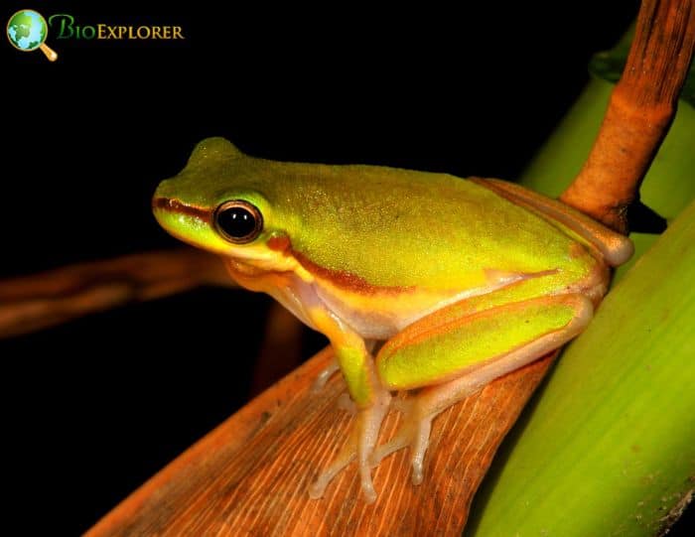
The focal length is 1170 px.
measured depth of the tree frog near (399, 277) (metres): 0.090
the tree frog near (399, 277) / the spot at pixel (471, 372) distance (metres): 0.010
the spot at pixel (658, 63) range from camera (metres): 0.072
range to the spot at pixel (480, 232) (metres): 0.087
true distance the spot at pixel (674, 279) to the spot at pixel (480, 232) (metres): 0.023
